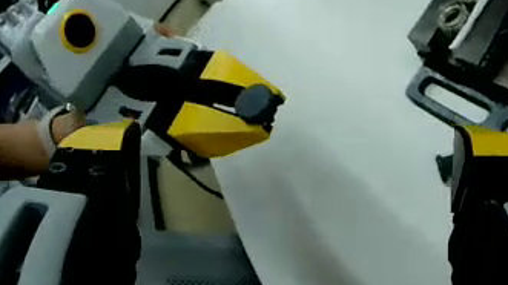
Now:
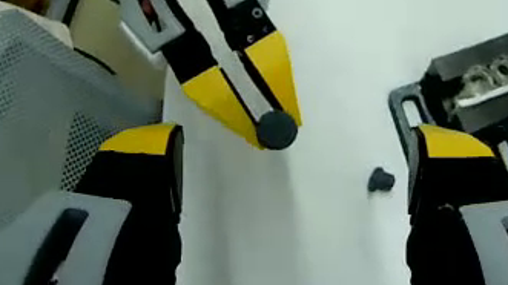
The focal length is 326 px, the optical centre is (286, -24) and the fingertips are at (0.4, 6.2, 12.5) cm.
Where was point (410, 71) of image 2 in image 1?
[413, 62]
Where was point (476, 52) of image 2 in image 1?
[439, 0]
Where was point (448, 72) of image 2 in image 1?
[427, 35]
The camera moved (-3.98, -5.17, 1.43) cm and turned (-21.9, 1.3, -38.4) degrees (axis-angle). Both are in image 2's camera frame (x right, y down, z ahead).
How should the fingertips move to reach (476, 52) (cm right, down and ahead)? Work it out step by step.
In image 1: (439, 0)
Lens distortion: large, but it has little effect on this depth
Corrected for the turn = (439, 0) rotated by (21.9, -1.3, 38.4) degrees = (422, -30)
Shift in y = -30 - 52 = -82 px
Pixels from centre = -30 - (-24) = -6 px
Depth = (focal length * move down - pixels from centre * move ahead) / shift = (326 * (-5.17) - (-6) * 1.43) / (-82) = (-1685.42 - (-8.58)) / (-82) = -1676.84 / (-82) = 20.4 cm
Right of the camera ~ 13.7 cm
Down from the camera ~ 5.6 cm
From the fingertips = (right, down, depth) - fingertips = (13.7, 5.6, 20.4) - (0.4, 6.2, 12.5) = (13.3, -0.6, 7.9) cm
Is that point where the fingertips would close? no
